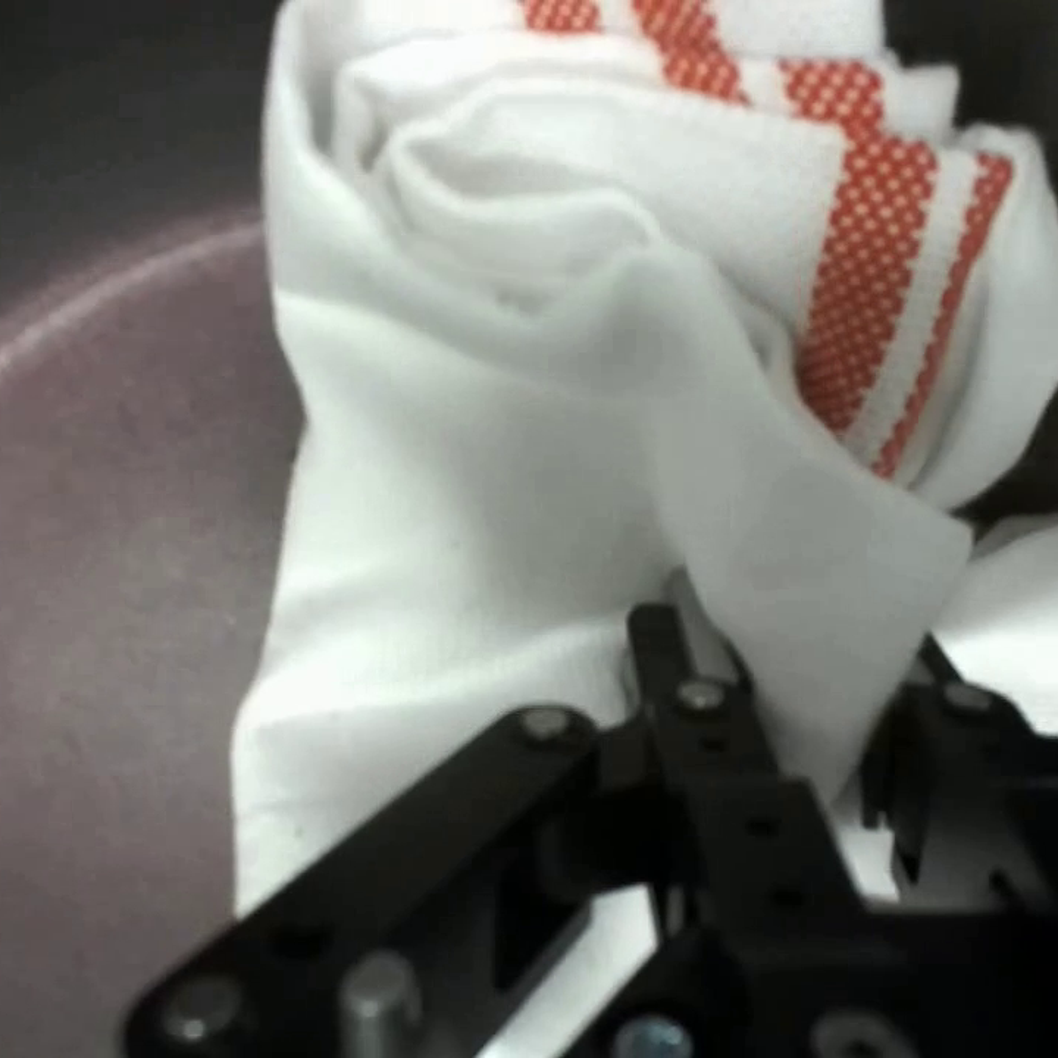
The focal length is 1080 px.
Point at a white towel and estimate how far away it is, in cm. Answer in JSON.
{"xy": [673, 288], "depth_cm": 13.6}
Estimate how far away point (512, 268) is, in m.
0.14
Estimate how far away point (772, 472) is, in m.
0.13
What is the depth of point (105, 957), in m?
0.20
